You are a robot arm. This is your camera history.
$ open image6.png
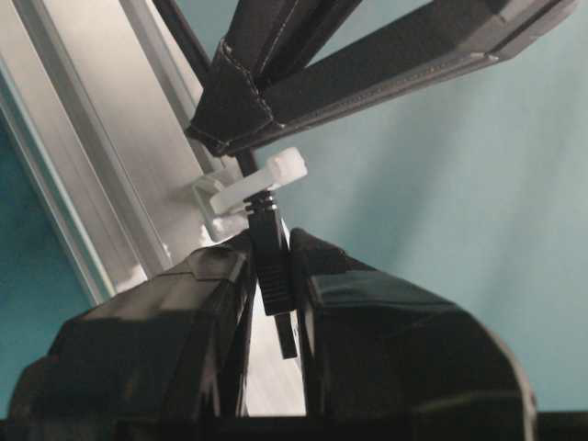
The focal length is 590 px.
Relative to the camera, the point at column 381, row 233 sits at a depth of 23.7 cm.
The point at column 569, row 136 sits 30.9 cm from the camera.
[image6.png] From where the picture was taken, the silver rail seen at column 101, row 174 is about 16.2 cm away.
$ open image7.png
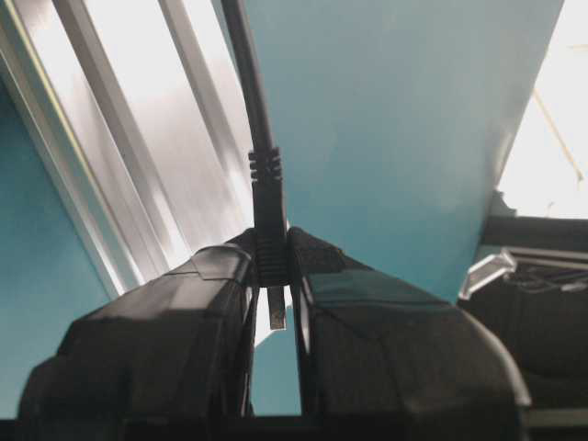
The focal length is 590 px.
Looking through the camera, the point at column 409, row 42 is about 29.3 cm away.
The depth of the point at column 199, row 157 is 18.5 cm.
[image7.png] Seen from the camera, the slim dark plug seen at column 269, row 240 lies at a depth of 15.3 cm.
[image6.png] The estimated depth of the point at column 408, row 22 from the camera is 9.4 cm.
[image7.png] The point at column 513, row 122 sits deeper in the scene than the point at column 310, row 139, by 12.2 cm.
